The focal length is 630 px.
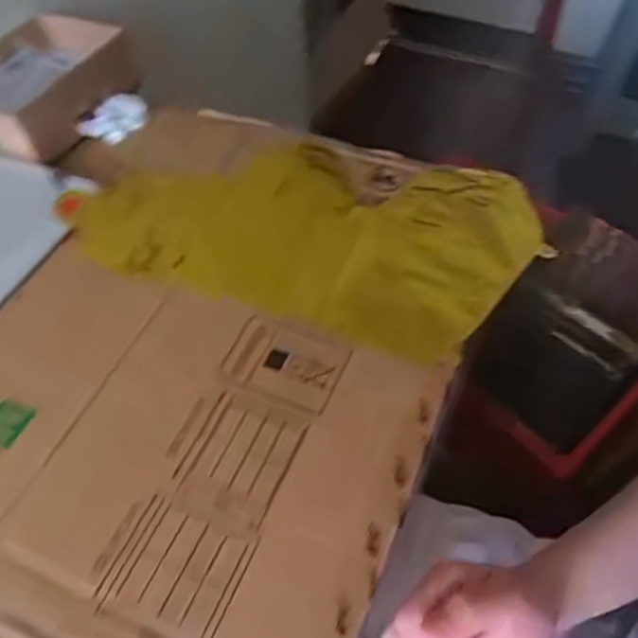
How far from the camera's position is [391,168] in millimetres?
658

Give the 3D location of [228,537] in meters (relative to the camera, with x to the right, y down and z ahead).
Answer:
(-0.060, 0.144, 0.418)

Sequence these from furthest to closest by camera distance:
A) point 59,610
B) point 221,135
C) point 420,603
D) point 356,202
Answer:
point 221,135 → point 356,202 → point 59,610 → point 420,603

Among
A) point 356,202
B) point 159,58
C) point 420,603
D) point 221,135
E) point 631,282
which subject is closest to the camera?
point 420,603

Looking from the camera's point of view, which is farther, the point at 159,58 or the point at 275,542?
the point at 159,58

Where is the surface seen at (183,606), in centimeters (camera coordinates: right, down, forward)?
(-8.5, 17.9, 39.3)

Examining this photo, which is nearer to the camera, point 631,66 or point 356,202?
point 356,202

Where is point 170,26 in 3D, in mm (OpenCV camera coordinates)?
(-245, -482, 1044)

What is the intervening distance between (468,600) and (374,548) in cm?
11.4

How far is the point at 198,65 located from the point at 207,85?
0.163 feet

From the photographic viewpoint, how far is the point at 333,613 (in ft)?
1.294

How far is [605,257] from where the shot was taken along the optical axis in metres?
0.899

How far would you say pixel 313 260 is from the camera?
0.630 metres

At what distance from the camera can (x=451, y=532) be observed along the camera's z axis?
53.9 cm

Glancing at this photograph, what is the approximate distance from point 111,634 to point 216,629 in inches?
2.49

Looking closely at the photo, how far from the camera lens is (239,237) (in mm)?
623

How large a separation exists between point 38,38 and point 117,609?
66.1cm

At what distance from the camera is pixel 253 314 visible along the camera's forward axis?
0.549 m

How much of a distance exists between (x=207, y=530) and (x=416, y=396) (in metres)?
0.178

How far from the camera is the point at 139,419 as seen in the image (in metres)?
0.480

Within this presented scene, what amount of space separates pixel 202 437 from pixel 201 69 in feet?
2.762

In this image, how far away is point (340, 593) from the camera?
1.318ft
